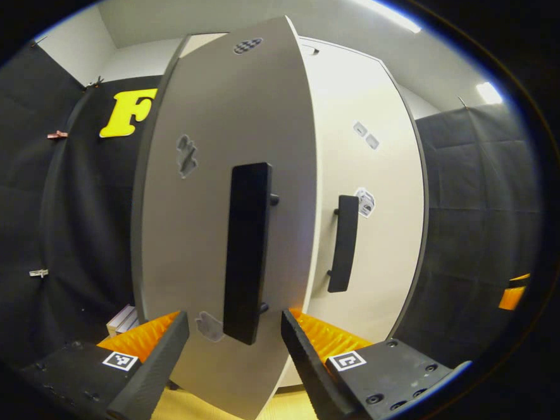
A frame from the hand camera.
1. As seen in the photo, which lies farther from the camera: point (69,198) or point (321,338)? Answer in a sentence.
That's point (69,198).
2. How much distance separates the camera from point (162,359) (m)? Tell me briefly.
Looks like 0.064 m.
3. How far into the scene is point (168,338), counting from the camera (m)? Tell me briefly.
Maybe 0.082 m.
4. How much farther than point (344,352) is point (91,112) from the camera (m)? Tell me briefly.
0.462 m farther.
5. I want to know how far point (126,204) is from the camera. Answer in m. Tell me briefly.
Estimated at 0.622 m.
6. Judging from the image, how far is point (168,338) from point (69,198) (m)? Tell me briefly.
About 0.907 m, straight-line.
